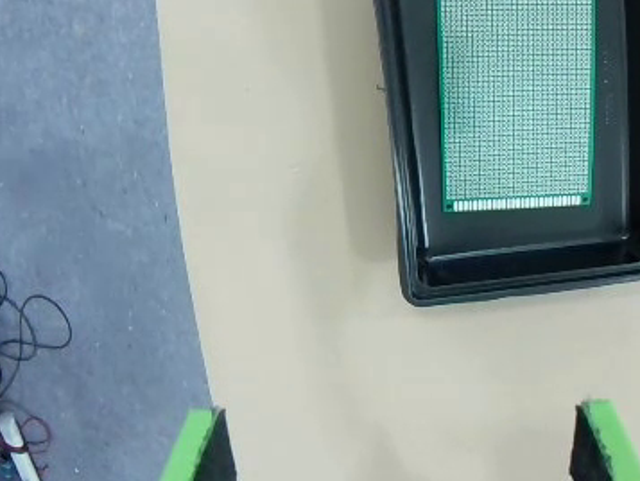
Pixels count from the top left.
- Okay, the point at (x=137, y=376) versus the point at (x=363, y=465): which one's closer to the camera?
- I'd say the point at (x=363, y=465).
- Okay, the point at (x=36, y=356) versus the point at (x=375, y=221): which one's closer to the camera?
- I'd say the point at (x=375, y=221).
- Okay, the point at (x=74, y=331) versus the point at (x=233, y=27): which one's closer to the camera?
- I'd say the point at (x=233, y=27).
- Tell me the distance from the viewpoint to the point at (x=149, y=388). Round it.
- Roughly 1.5 meters from the viewpoint.
